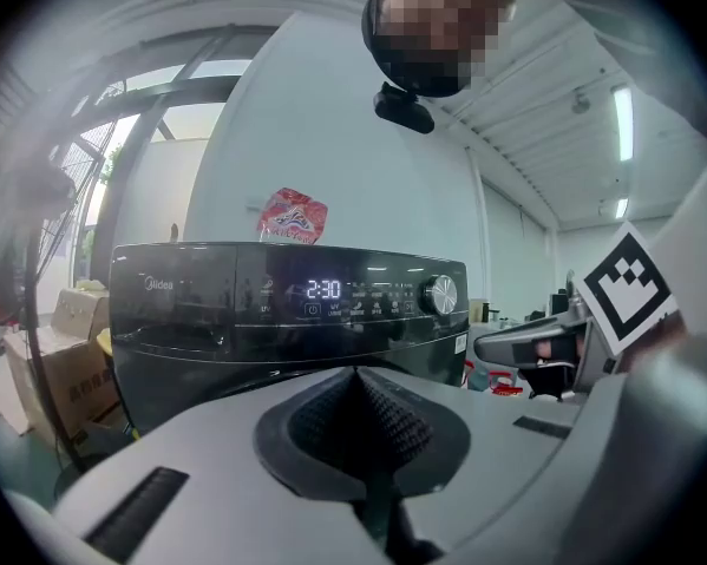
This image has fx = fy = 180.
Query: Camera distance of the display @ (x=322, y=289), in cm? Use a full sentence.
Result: The camera sees the display @ (x=322, y=289) at a depth of 21.2cm.
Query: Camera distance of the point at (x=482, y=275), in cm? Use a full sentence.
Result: The camera sees the point at (x=482, y=275) at a depth of 159.3cm.
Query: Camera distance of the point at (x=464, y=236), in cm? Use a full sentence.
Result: The camera sees the point at (x=464, y=236) at a depth of 150.1cm.
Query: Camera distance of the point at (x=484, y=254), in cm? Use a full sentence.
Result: The camera sees the point at (x=484, y=254) at a depth of 160.4cm.
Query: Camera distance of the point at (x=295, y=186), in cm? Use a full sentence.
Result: The camera sees the point at (x=295, y=186) at a depth of 96.6cm.
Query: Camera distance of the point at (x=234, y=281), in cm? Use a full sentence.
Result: The camera sees the point at (x=234, y=281) at a depth of 18.1cm.
